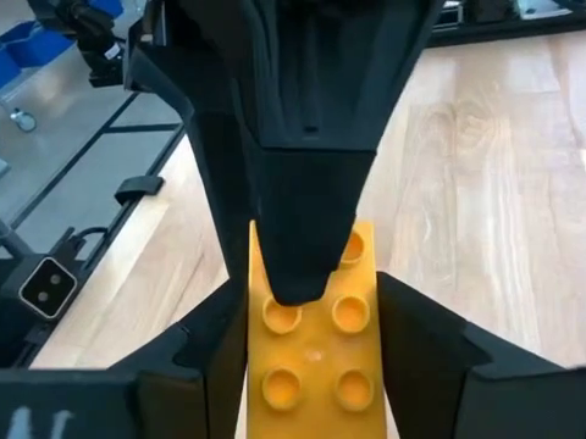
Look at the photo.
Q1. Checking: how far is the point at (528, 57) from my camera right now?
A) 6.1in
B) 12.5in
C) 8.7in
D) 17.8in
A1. D)

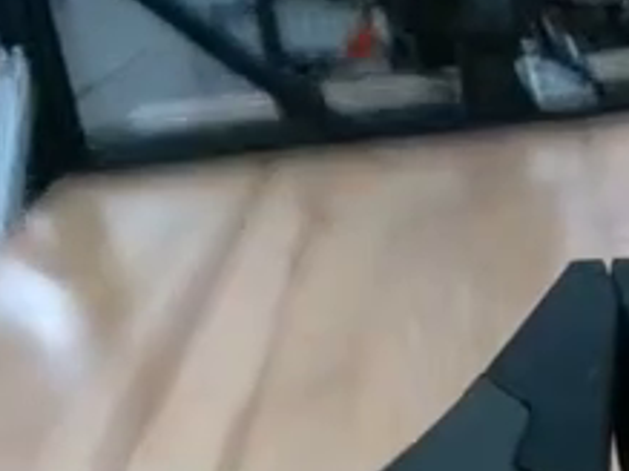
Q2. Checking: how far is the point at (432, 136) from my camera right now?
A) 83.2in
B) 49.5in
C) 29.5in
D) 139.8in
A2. C)

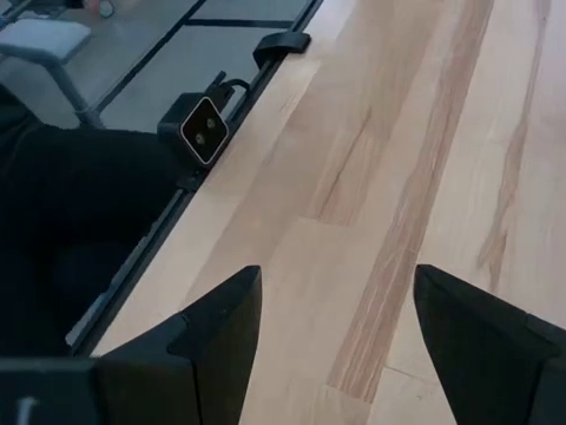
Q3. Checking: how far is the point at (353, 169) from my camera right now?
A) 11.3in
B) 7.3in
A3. A)

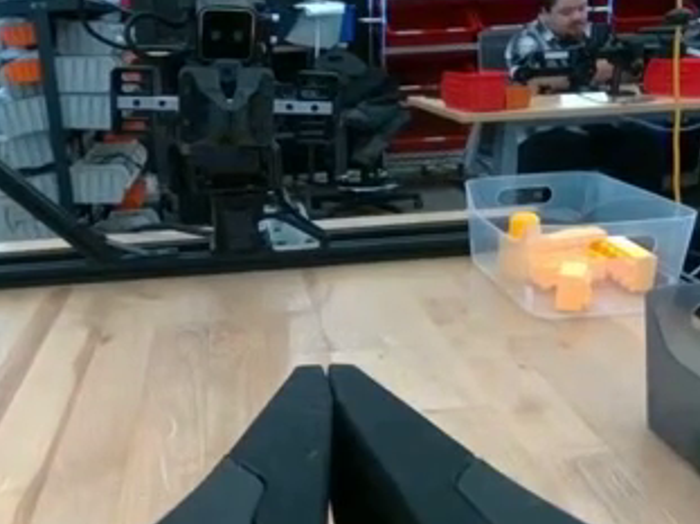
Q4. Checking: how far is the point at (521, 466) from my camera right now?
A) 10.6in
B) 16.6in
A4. B)

